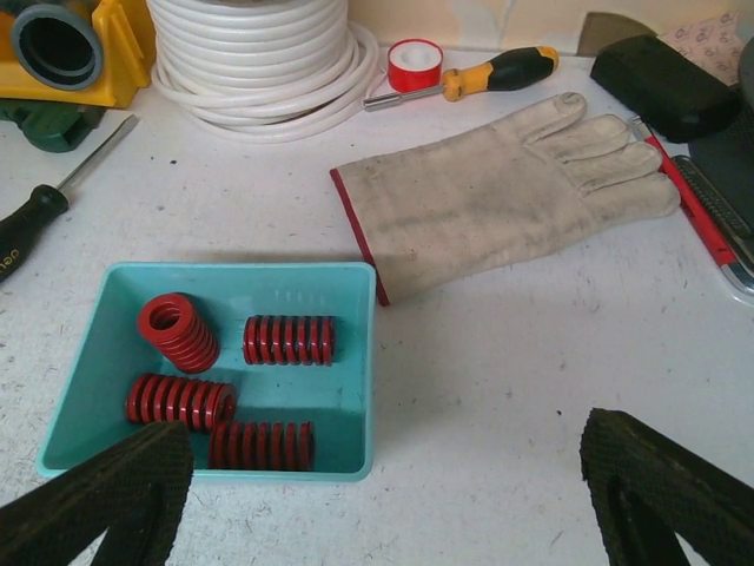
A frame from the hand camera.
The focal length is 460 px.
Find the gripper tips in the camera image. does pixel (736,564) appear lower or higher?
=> lower
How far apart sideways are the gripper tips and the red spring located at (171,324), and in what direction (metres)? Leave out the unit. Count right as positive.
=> -0.120
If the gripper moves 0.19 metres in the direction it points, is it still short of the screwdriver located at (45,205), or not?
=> yes
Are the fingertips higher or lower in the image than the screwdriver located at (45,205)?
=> lower
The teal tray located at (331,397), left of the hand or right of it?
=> left
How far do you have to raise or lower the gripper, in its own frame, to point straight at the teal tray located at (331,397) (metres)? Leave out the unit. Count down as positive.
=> 0.114
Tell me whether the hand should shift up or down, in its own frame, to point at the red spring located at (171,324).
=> down
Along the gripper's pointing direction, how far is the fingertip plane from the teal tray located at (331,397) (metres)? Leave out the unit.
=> 0.143
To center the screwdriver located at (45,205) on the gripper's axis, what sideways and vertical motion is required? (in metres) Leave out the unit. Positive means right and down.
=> -0.251, 0.030
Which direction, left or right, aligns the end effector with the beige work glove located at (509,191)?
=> right
